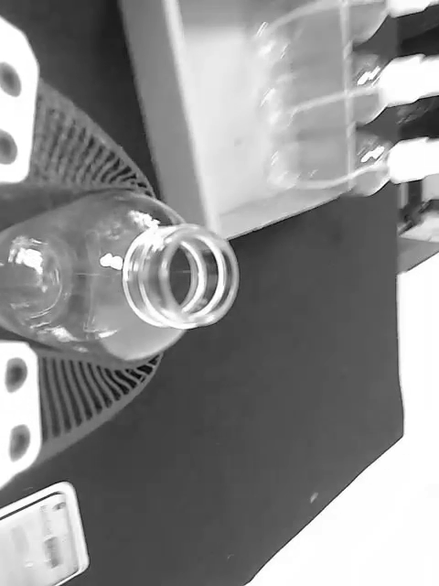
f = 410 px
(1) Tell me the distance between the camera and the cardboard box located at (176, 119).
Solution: 24.5 centimetres.
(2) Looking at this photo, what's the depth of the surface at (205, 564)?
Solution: 35.2 centimetres.
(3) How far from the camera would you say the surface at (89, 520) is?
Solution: 28.8 centimetres.
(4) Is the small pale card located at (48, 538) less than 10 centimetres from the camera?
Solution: No.
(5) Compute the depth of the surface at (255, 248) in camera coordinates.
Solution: 33.3 centimetres.
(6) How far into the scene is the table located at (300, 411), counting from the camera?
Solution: 39.2 centimetres.
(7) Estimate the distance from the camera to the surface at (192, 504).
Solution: 33.6 centimetres.
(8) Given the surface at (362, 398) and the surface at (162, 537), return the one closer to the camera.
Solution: The surface at (162, 537).
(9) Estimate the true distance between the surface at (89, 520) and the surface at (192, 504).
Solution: 8.4 centimetres.
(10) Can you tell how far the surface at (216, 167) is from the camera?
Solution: 30.4 centimetres.
